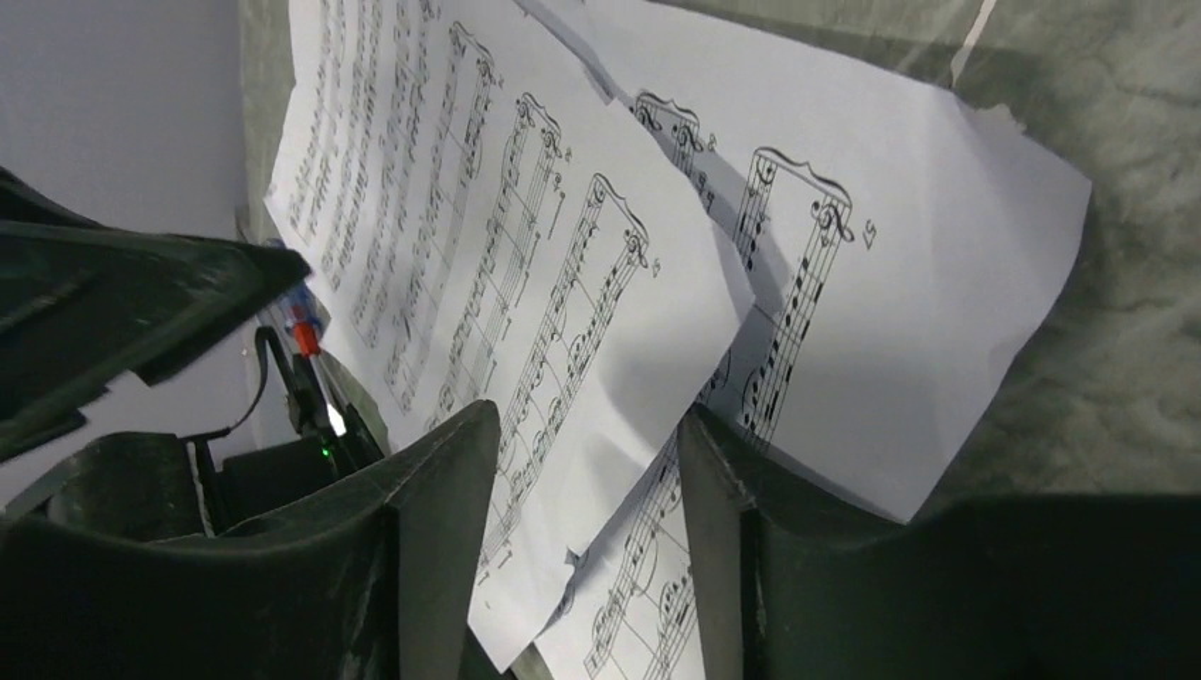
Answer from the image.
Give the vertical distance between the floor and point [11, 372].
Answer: ~13.0 cm
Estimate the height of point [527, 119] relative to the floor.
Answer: ~0.0 cm
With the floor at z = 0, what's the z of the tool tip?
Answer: ~2.3 cm
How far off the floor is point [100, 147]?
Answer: ~9.0 cm
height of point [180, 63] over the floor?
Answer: ~3.5 cm
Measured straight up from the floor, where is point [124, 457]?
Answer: ~11.2 cm
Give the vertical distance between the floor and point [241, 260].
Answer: ~7.6 cm
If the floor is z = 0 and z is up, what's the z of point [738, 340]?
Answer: ~0.0 cm
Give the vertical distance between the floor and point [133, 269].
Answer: ~10.1 cm
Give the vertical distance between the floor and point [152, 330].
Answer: ~10.0 cm
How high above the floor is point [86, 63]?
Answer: ~9.0 cm
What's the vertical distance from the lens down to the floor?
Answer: ~11.0 cm
